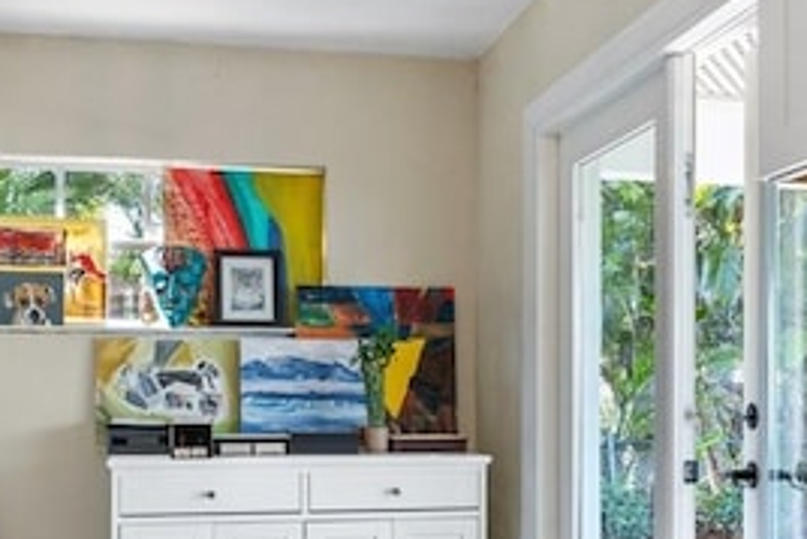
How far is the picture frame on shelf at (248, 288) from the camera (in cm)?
330.7
